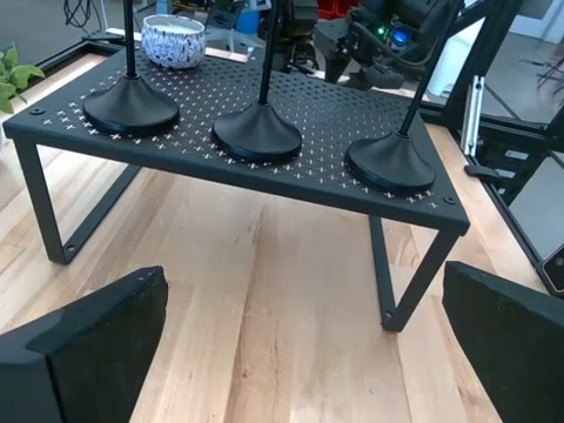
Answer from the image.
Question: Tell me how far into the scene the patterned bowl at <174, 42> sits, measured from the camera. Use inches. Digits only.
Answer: 13.9

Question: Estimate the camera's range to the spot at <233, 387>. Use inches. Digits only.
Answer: 10.9

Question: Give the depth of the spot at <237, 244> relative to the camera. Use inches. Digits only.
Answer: 15.6

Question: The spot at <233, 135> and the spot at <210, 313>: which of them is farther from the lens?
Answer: spot at <210, 313>

